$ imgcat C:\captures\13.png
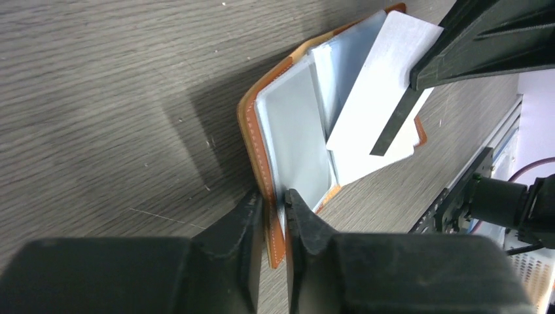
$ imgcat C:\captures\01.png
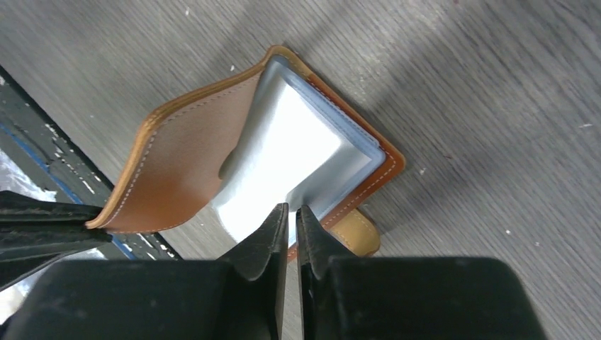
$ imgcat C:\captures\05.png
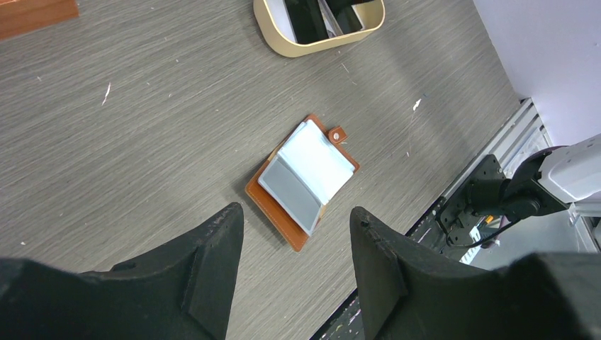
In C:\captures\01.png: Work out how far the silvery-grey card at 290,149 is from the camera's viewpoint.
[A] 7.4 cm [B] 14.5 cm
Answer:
[B]
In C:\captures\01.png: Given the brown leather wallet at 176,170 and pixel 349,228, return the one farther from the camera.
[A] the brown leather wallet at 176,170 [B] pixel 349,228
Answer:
[B]
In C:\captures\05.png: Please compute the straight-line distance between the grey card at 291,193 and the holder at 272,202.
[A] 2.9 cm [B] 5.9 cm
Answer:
[A]
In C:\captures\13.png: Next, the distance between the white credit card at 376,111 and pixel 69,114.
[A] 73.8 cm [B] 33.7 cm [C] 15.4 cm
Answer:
[C]
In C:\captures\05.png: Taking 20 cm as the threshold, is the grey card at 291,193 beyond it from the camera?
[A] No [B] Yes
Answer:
[B]
